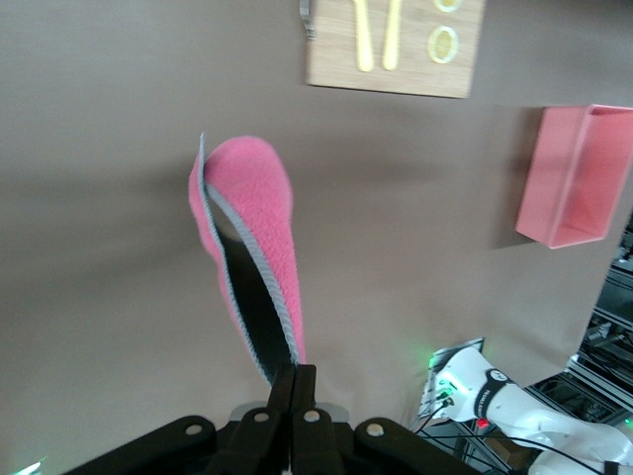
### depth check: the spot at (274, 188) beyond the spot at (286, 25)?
no

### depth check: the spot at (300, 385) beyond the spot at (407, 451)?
yes

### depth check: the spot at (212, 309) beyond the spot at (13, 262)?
yes

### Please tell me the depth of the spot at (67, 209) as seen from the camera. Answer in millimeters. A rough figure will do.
497 millimetres

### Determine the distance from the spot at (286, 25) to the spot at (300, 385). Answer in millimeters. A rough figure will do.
550 millimetres

